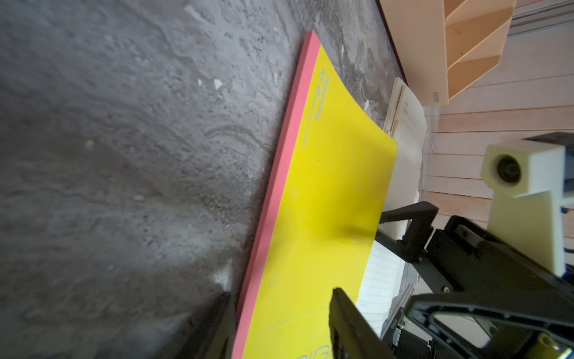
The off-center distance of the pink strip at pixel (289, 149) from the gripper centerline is 0.4 cm right.
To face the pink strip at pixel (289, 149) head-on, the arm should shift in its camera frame up.
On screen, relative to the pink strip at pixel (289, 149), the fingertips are lower.
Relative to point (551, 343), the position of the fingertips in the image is higher.
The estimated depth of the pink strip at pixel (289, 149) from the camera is 10.6 cm.
